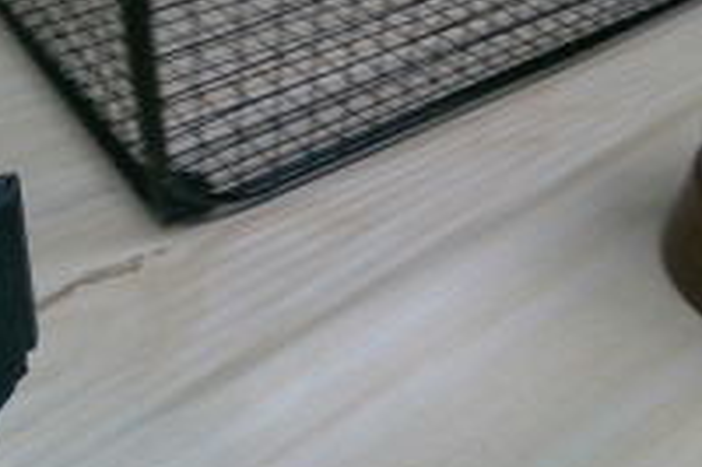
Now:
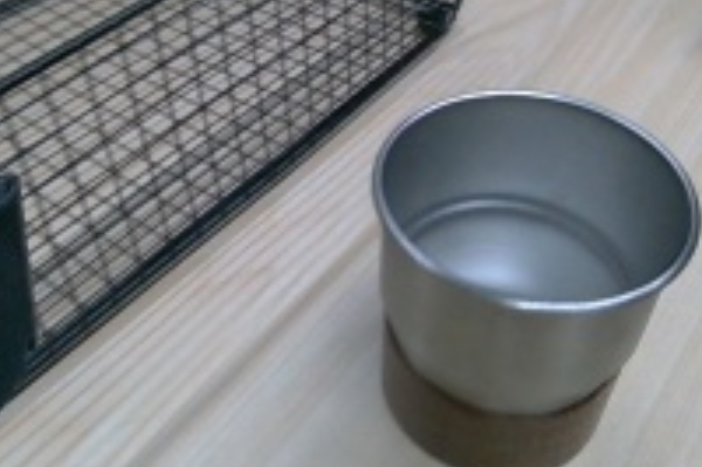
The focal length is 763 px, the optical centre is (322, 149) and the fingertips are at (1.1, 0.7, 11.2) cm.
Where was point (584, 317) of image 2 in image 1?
out of view
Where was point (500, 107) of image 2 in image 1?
out of view
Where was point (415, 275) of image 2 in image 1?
out of view
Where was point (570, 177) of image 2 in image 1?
out of view
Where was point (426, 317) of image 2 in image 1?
out of view
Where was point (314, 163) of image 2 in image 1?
[584, 67]
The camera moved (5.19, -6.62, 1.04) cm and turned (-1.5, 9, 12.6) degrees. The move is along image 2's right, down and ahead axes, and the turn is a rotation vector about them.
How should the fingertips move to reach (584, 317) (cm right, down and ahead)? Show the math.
In image 1: out of view, so can't triangulate
Depth ≈ 15.8 cm
Right of the camera = (x − centre x) × depth / focal length = (584 − 322) × 15.8 / 763 = 5.4 cm
Down from the camera = (y − centre y) × depth / focal length = (317 − 149) × 15.8 / 763 = 3.5 cm
Offset = (right, down, depth) − fingertips = (5.4, 3.5, 15.8) − (1.1, 0.7, 11.2) = (4.3, 2.8, 4.6) cm
Would the fingertips close on that exact spot? no
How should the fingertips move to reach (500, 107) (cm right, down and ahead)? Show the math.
In image 1: out of view, so can't triangulate
Depth ≈ 21.7 cm
Right of the camera = (x − centre x) × depth / focal length = (500 − 322) × 21.7 / 763 = 5.1 cm
Down from the camera = (y − centre y) × depth / focal length = (107 − 149) × 21.7 / 763 = -1.2 cm
Offset = (right, down, depth) − fingertips = (5.1, -1.2, 21.7) − (1.1, 0.7, 11.2) = (4.0, -1.9, 10.5) cm
Would the fingertips close on that exact spot? no
